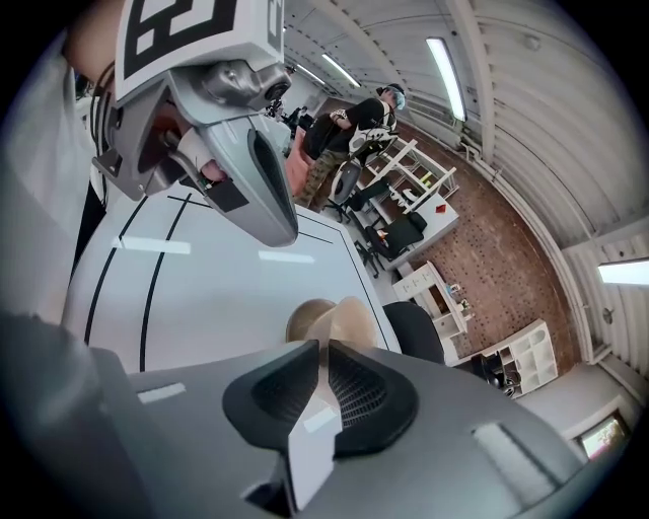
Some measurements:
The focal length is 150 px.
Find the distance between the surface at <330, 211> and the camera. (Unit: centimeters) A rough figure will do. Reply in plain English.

The estimated depth of the surface at <330, 211> from the camera is 277 centimeters.

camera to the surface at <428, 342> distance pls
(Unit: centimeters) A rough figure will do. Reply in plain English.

Seen from the camera, the surface at <428, 342> lies at a depth of 57 centimeters.

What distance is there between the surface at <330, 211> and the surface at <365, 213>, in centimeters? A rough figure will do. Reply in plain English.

As the crow flies, the surface at <330, 211> to the surface at <365, 213> is 116 centimeters.

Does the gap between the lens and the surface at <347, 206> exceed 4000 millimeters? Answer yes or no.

No.

